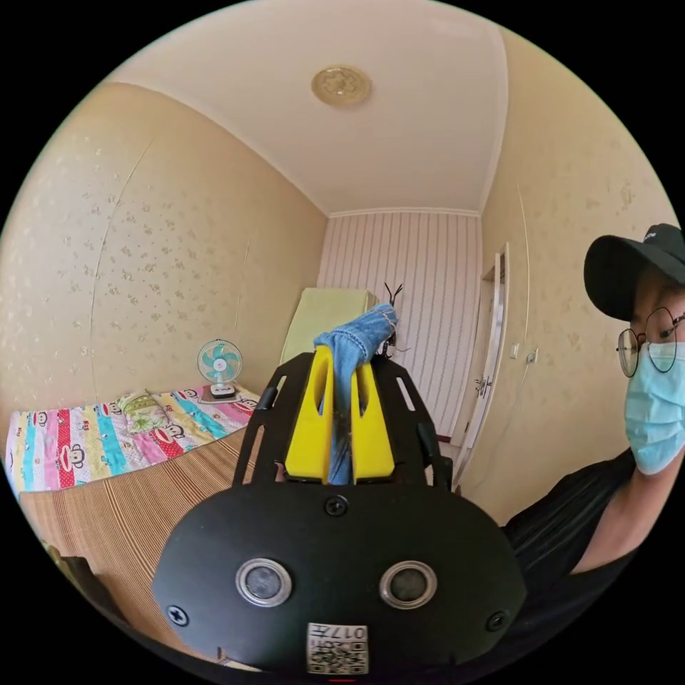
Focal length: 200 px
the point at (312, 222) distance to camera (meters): 2.487
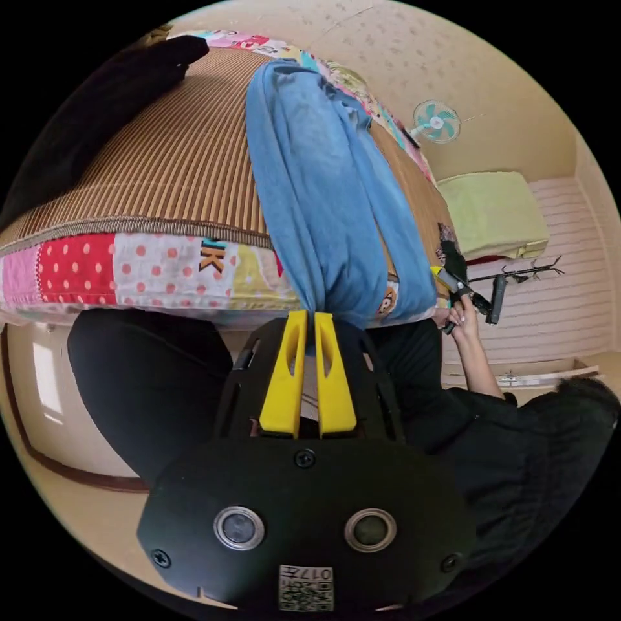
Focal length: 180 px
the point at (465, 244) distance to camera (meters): 1.499
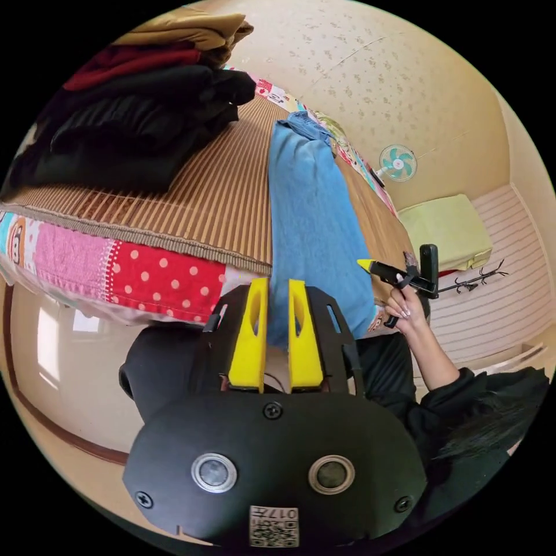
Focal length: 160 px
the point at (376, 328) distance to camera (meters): 0.412
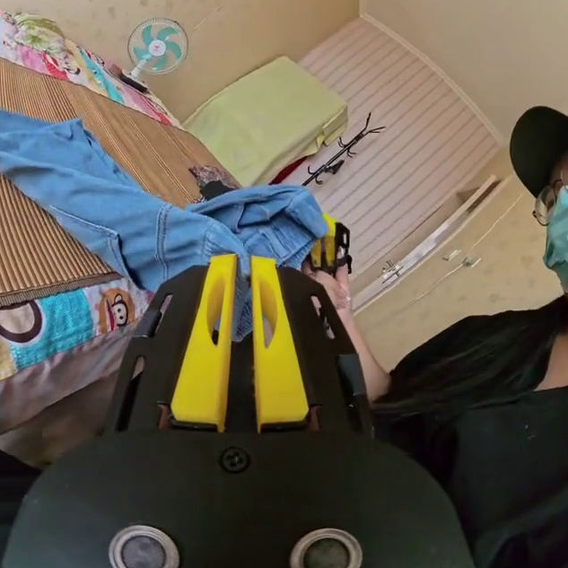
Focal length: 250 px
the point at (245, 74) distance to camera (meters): 1.935
